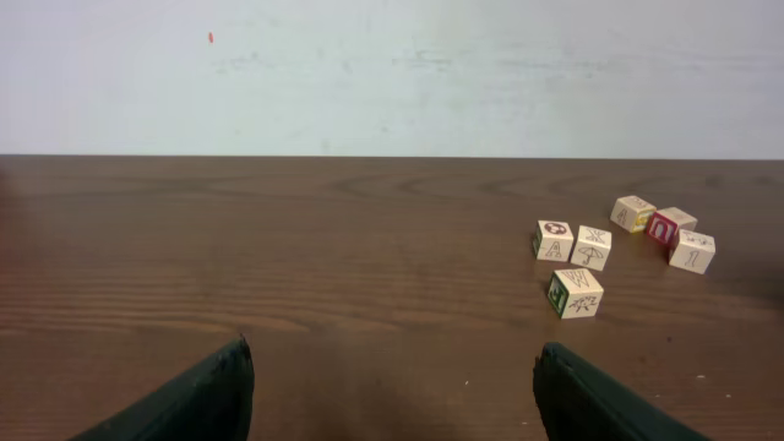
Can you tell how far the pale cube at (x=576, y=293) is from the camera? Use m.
0.31 meters

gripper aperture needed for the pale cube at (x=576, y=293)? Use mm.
43 millimeters

